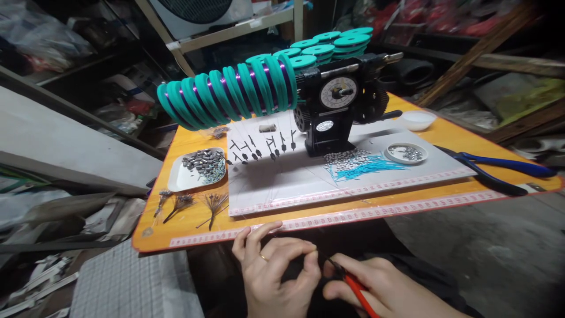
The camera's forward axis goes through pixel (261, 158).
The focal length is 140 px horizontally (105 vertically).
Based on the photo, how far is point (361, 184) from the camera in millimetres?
228

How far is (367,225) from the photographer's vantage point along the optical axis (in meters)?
0.30

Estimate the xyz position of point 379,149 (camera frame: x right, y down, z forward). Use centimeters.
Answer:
(22.3, -2.2, 26.6)

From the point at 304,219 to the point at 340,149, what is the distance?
0.18m

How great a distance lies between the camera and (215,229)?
243mm

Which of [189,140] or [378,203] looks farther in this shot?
[189,140]

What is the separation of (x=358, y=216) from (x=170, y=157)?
18.33 inches

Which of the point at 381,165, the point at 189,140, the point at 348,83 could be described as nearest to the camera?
the point at 348,83

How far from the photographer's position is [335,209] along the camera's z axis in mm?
226

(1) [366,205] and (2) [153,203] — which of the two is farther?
(2) [153,203]

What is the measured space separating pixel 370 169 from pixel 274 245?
8.54 inches

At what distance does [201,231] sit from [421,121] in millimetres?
516

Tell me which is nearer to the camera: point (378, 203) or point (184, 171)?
point (378, 203)

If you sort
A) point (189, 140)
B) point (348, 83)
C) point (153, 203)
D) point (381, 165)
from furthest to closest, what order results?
point (189, 140) → point (153, 203) → point (381, 165) → point (348, 83)

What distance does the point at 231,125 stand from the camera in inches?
16.59

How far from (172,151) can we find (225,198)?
0.28 metres

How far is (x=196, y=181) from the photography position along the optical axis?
32.1 cm

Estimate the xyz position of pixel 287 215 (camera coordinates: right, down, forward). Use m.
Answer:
(0.043, 0.130, 0.238)

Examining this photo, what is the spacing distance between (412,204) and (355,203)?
77 mm

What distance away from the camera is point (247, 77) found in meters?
0.15

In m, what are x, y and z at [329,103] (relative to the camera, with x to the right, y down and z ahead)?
(0.093, -0.099, 0.193)

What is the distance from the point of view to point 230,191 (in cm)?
26.9

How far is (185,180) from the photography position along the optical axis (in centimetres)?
33.2
